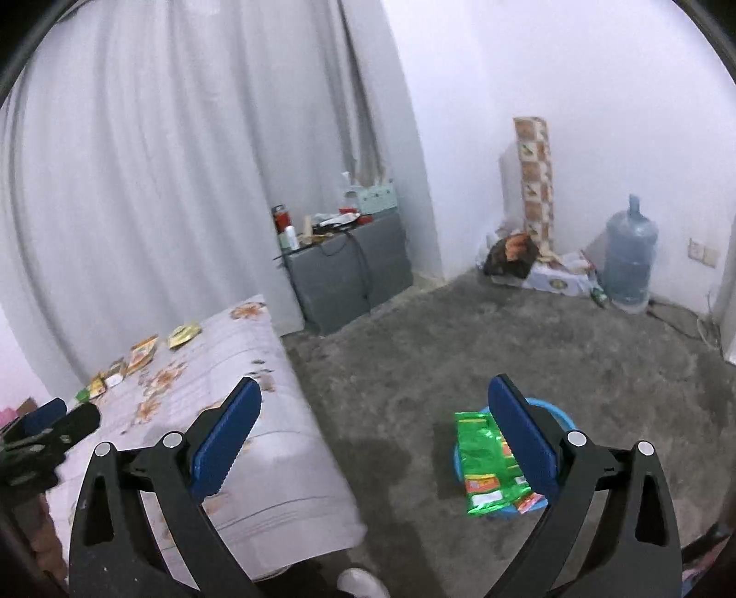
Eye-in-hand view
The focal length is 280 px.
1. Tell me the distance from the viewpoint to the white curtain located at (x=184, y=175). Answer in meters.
about 0.831 m
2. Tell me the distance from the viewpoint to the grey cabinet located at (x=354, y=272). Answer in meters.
about 1.227 m
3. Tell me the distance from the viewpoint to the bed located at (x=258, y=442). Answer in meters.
about 0.269 m
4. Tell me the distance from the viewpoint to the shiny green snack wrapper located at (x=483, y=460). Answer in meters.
about 0.426 m
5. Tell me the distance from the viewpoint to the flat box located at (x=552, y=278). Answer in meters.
about 1.082 m
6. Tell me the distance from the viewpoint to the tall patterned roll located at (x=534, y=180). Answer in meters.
about 1.067 m
